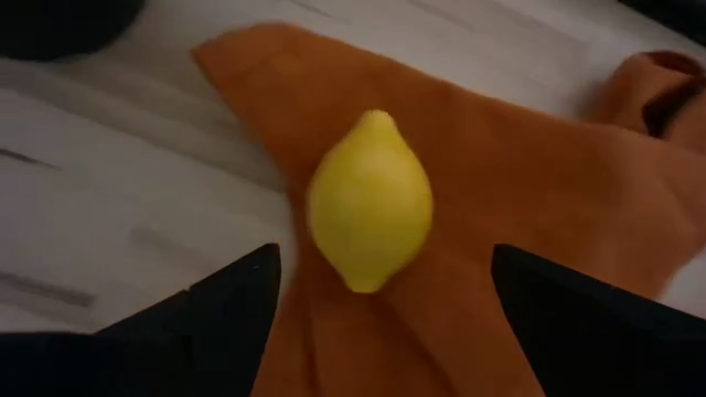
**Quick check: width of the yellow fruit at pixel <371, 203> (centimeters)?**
4.6

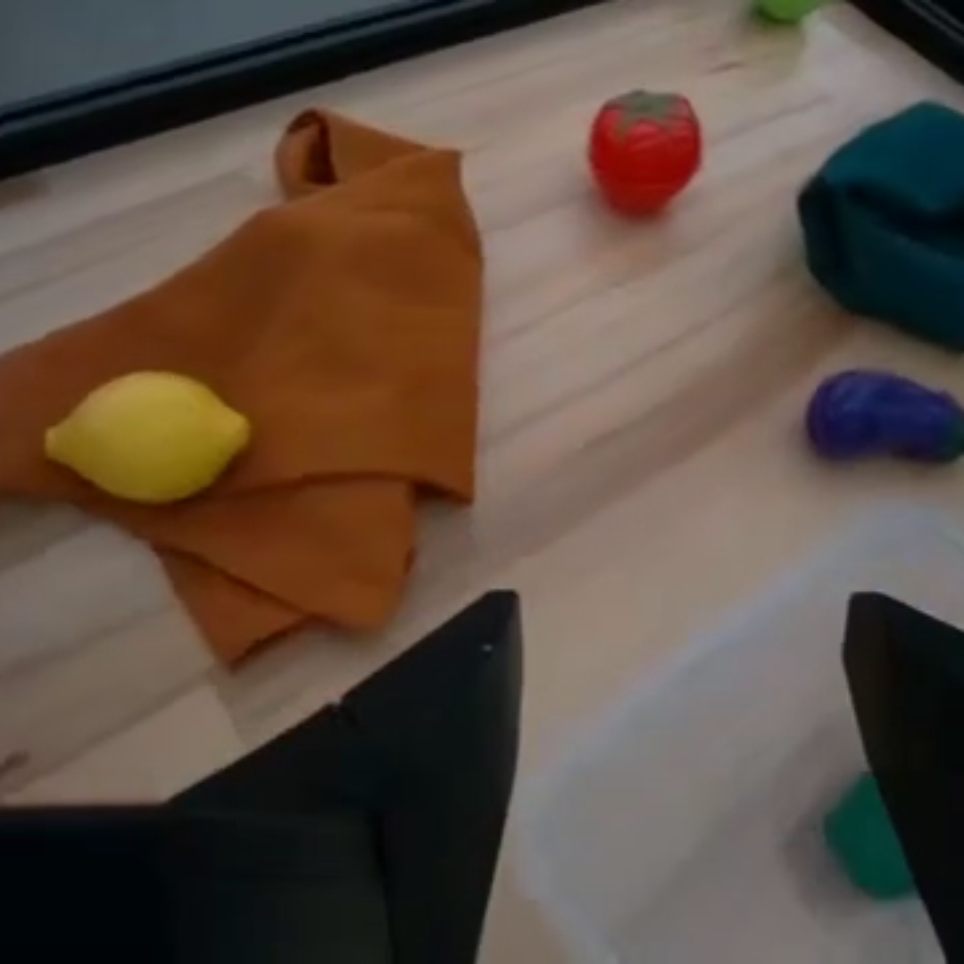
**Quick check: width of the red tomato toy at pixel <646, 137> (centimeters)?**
5.1

